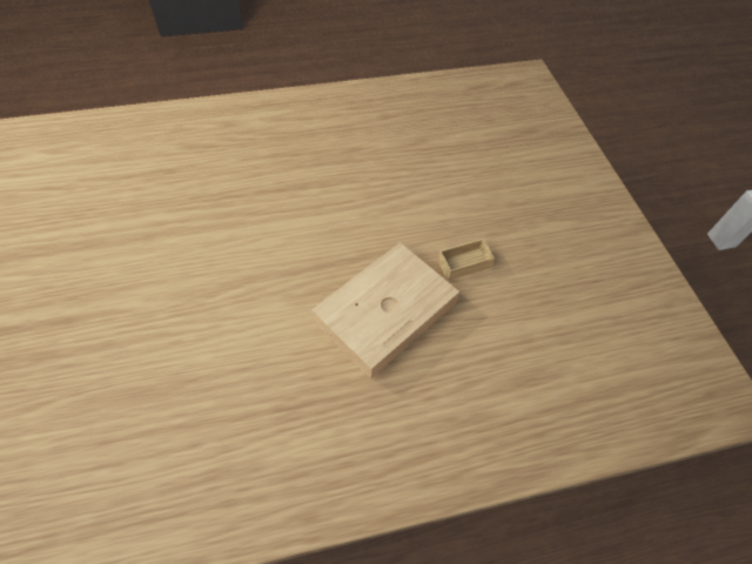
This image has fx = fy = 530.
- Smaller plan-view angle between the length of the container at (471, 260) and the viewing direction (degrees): 66
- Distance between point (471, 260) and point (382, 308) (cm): 21
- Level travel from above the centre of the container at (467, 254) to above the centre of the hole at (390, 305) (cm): 18
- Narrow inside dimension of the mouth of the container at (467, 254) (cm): 4
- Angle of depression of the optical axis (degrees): 57
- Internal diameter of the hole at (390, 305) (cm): 3
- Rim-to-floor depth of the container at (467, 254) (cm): 3
